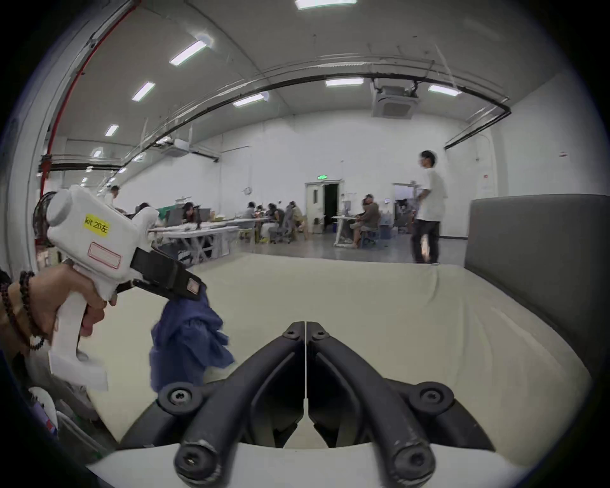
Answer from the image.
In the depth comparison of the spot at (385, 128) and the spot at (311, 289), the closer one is the spot at (311, 289).
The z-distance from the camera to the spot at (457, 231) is 5.66 m.
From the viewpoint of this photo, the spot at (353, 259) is 3.39 m away.
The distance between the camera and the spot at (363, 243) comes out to 4.60 m.
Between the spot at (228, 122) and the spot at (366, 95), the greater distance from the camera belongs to the spot at (228, 122).
